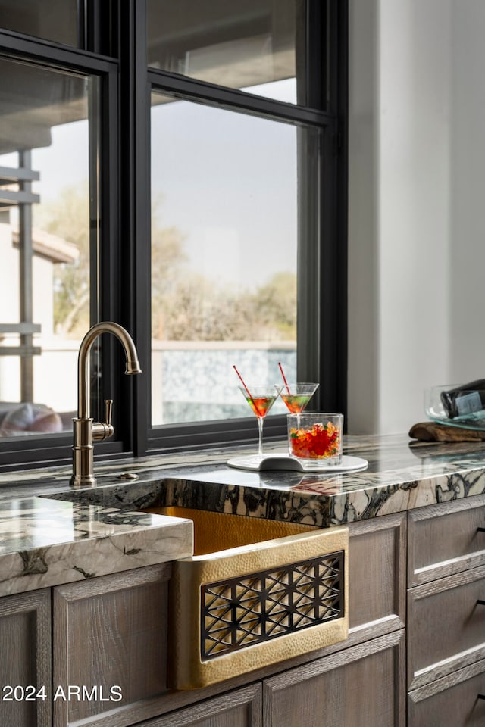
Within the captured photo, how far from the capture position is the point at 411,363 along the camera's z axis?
291cm

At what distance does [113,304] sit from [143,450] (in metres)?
0.39

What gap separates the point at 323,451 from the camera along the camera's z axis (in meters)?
1.97

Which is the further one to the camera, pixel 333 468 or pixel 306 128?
pixel 306 128

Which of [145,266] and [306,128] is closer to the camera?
[145,266]

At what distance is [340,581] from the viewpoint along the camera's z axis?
165 centimetres

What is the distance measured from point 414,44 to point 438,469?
1.57 meters

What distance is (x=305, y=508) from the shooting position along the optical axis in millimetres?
1681

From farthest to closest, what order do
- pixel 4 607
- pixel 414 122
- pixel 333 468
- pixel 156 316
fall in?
pixel 414 122, pixel 156 316, pixel 333 468, pixel 4 607

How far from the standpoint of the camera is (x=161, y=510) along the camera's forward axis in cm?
191

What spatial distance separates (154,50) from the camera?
235 cm

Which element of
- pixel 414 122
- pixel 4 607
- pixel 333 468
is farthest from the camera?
pixel 414 122

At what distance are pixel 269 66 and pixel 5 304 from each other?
1.17 meters

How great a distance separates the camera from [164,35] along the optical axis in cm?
237

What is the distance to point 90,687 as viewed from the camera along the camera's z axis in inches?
50.1

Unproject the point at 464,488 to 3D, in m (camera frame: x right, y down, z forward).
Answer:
(0.50, 0.28, 1.99)

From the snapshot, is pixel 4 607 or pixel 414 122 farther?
pixel 414 122

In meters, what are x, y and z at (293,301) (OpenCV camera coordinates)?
(0.16, -0.20, 2.81)

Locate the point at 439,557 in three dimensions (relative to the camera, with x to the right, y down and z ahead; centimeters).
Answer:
(44, 44, 196)

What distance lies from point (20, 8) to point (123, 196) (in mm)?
498

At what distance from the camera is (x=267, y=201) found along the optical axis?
2.72 m

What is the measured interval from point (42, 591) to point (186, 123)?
1600 millimetres

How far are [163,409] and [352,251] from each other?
2.86ft
